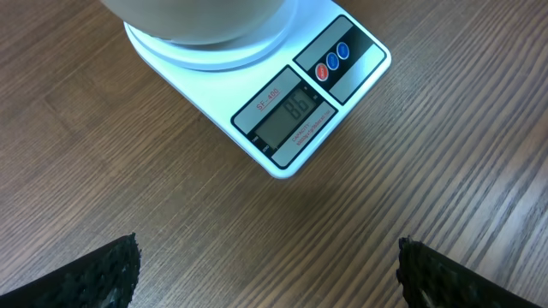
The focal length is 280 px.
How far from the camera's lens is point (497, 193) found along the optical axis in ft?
0.748

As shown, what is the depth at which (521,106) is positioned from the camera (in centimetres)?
25.3

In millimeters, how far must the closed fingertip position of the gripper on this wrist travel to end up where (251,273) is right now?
116

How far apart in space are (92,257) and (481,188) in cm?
26.9

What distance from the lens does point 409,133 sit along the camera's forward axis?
23.8cm

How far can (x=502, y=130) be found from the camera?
245 mm

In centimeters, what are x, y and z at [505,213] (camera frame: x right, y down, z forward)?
(18.7, 4.8, 22.4)

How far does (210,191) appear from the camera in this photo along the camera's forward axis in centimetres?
21.2

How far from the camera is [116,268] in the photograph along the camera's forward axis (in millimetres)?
82

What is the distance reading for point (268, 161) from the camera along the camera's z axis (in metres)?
0.204

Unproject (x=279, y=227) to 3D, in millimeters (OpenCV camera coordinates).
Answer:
(3, 54, 209)

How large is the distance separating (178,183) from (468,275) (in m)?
0.189

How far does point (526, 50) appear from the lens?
0.893ft

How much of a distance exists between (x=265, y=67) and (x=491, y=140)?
0.680ft

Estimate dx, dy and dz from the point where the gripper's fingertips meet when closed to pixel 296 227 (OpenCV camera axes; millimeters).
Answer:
(17, 21, 114)

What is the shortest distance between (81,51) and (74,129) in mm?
73

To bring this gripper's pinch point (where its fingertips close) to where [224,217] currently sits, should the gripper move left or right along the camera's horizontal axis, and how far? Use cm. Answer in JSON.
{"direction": "left", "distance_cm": 3.7}

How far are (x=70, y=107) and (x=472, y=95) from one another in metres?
0.349

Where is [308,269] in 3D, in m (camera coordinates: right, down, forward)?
(0.024, 0.084, 0.201)

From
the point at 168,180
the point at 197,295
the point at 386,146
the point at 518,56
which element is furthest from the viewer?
the point at 518,56

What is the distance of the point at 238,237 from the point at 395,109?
0.170 meters

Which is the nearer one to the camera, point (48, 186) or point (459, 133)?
point (48, 186)

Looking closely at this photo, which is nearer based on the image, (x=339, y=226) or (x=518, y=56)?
(x=339, y=226)

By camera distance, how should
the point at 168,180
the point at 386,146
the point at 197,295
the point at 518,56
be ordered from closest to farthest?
the point at 197,295 < the point at 168,180 < the point at 386,146 < the point at 518,56

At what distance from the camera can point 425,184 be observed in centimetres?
22.6

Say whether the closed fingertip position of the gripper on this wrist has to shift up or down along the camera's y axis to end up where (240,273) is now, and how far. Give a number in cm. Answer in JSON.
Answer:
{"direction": "down", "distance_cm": 5.1}
